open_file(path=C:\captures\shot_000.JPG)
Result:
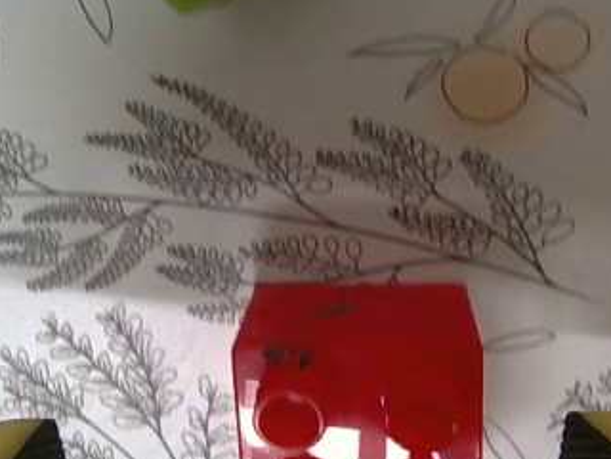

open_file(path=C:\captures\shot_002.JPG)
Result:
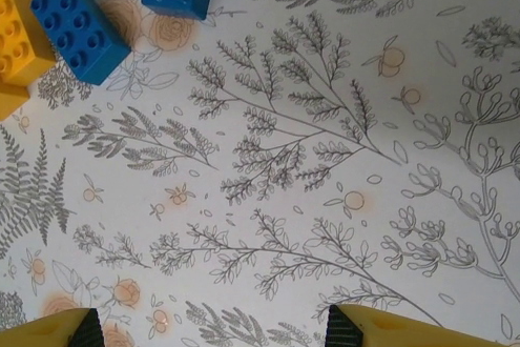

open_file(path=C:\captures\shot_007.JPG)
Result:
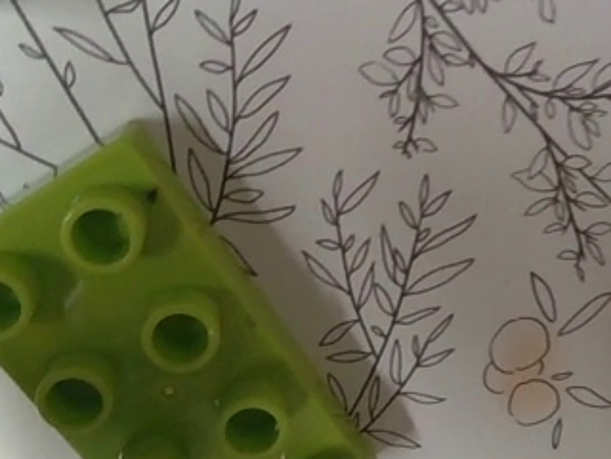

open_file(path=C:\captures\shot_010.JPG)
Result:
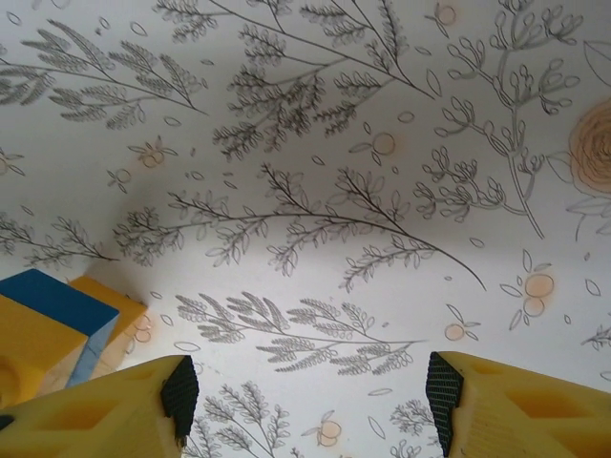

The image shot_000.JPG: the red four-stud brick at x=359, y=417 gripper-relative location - Right: 6 mm, then up: 4 mm, then forward: 1 mm
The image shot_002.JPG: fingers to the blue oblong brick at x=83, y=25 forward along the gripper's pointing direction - 177 mm
